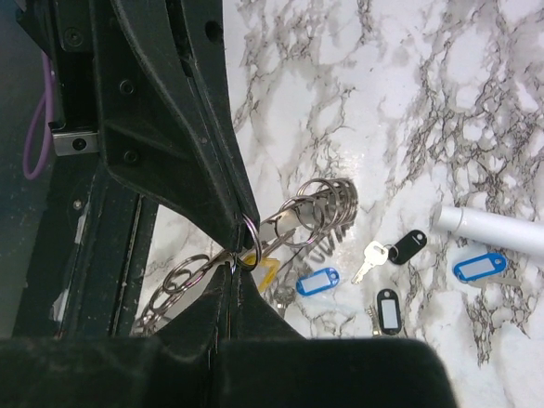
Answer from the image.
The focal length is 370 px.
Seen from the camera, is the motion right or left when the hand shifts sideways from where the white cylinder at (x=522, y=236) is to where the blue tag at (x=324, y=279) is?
left

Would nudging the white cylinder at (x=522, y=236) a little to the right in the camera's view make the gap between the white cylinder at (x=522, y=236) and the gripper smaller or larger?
larger

